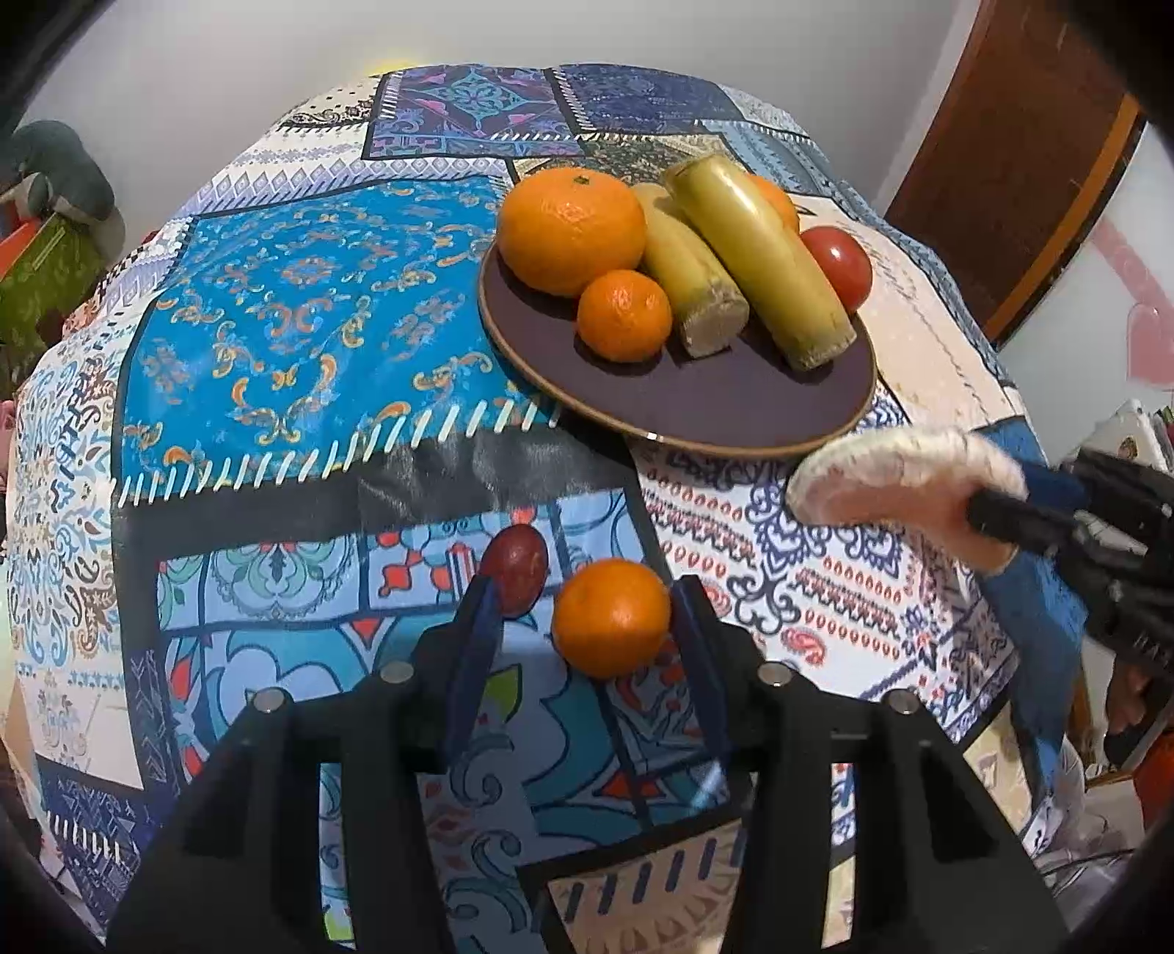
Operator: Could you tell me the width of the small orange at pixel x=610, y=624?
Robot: ~30mm
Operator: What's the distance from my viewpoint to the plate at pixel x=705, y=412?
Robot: ~173mm
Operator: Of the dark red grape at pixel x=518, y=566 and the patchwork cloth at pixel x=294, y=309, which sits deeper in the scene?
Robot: The patchwork cloth
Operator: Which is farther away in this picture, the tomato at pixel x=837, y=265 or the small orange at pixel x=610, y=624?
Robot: The tomato
